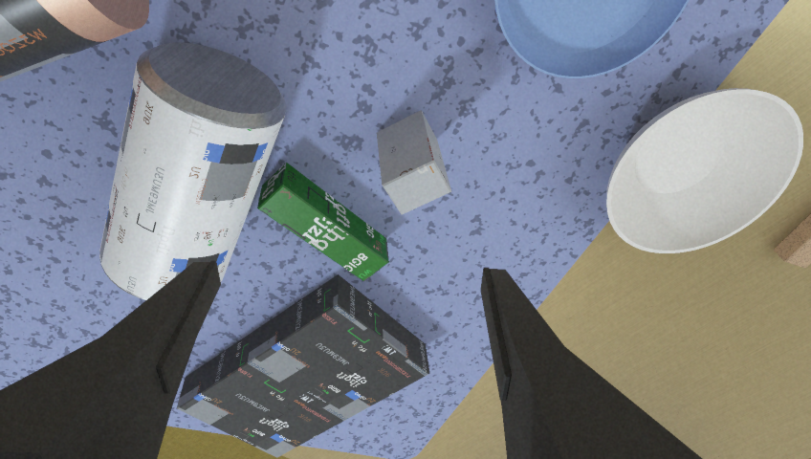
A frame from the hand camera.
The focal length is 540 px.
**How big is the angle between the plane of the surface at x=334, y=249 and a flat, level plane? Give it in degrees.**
0

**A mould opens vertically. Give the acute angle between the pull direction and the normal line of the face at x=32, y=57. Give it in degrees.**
54

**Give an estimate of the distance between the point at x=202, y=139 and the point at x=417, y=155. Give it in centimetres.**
10.0

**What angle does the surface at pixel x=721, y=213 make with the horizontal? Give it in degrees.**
49

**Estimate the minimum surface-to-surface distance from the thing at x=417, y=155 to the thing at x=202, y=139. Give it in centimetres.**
5.3

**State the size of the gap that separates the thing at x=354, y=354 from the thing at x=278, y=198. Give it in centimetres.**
2.2

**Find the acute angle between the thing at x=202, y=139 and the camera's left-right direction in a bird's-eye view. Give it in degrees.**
64

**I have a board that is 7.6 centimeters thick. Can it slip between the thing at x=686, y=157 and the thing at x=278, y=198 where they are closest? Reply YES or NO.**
YES

